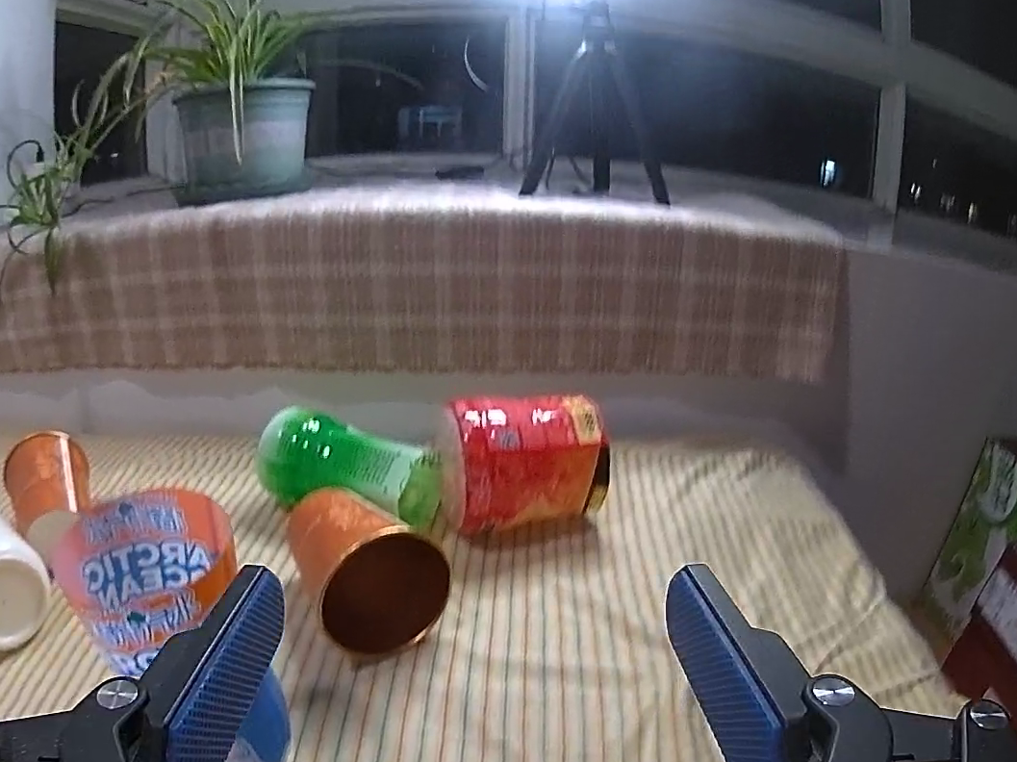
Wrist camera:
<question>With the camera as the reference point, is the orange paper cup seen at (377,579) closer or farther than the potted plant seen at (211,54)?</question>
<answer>Closer.</answer>
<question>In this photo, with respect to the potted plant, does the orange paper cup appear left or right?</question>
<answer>Right.</answer>
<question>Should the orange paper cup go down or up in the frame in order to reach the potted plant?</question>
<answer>Up.</answer>
